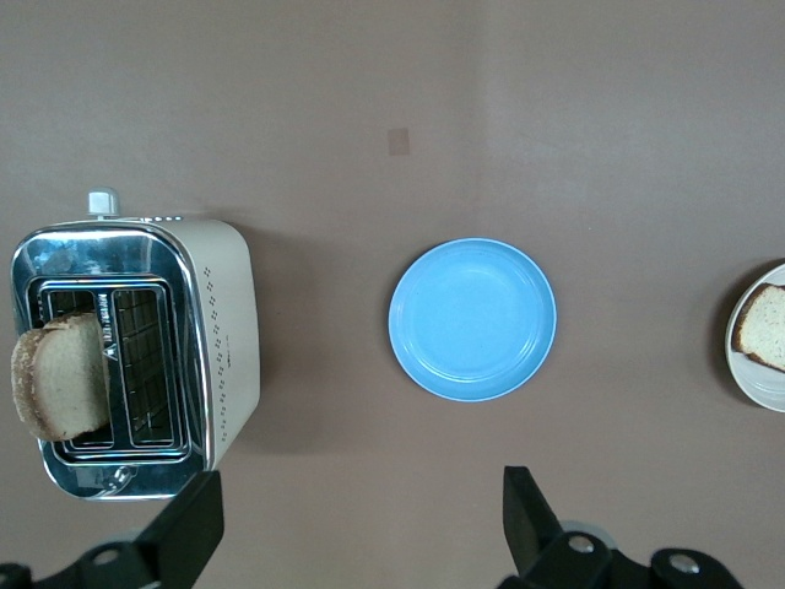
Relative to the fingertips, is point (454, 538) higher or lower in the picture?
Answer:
Lower
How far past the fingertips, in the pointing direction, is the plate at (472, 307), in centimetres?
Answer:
41.4
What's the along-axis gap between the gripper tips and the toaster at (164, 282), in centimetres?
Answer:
22.7
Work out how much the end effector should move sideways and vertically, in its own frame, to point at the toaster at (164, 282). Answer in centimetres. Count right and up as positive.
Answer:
[-17.9, 5.6]
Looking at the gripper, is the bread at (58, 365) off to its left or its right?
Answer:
left
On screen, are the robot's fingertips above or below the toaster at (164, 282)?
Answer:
Below
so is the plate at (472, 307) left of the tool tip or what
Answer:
No
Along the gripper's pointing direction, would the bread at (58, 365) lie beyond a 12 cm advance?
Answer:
Yes
